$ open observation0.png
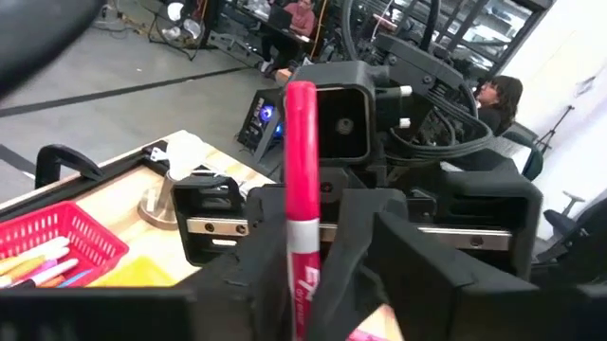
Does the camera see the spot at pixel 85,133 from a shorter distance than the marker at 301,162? no
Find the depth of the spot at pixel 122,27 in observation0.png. 378.7 centimeters
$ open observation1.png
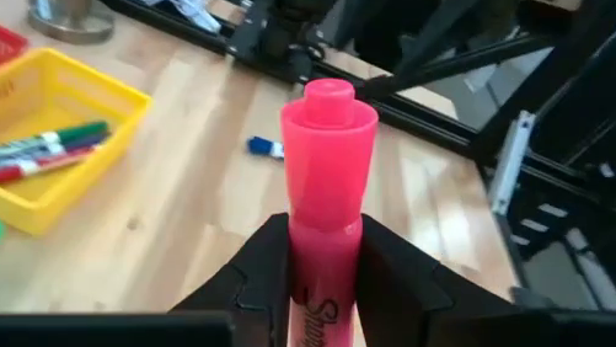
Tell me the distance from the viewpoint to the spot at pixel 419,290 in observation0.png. 7.4 centimeters
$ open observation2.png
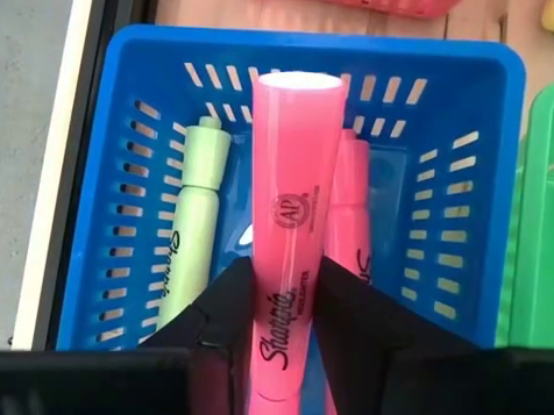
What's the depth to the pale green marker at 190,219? 14.2 centimeters
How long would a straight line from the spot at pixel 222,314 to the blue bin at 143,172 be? 7.6 centimeters
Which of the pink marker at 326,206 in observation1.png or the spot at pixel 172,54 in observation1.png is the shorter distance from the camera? the pink marker at 326,206 in observation1.png
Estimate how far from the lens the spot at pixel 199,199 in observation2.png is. 14.4 centimeters
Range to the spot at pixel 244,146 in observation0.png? 268.8 centimeters
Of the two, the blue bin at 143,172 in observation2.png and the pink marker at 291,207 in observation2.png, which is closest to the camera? the pink marker
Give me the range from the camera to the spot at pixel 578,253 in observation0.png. 44.4 centimeters
